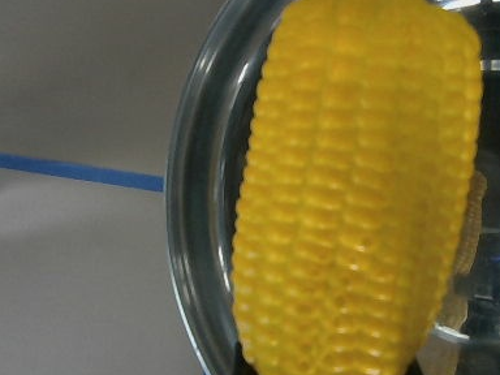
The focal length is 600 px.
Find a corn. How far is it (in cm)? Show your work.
Location: (357, 172)
Edge pixels: (237, 211), (455, 250)
Apparent size = √((455 − 237)² + (250 − 211)²) = 221 px
Actual size ≈ 5.1 cm
Distance from the camera = focal length × actual size ÷ apparent size = 600 × 5.1 ÷ 221 = 13.8 cm
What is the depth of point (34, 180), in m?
0.42
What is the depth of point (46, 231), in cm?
41.0
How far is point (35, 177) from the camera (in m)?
0.42
